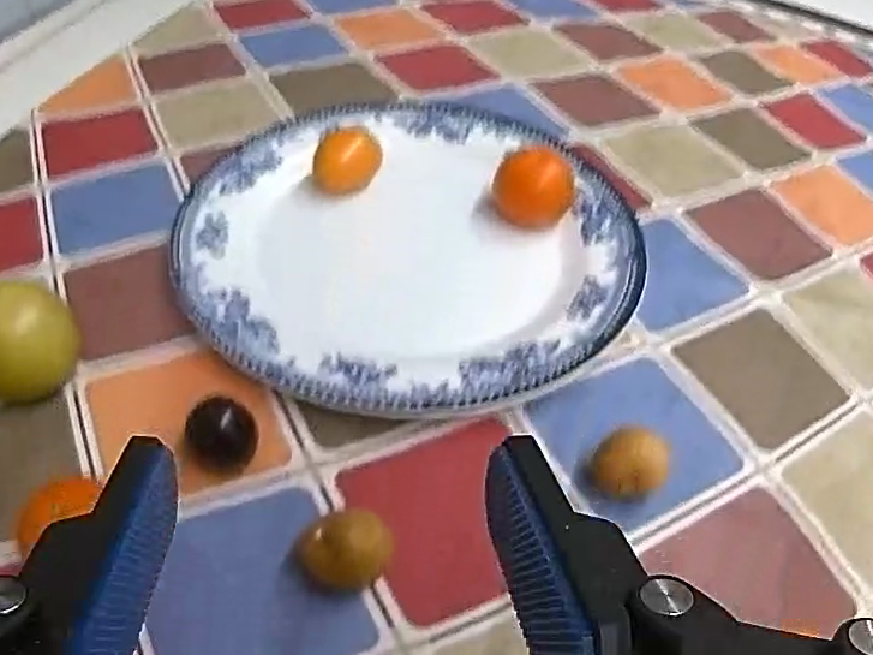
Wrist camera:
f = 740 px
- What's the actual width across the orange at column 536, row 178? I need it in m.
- 0.039 m.
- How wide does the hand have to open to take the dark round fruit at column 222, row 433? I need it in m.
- 0.026 m.
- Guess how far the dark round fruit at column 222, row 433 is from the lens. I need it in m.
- 0.246 m.
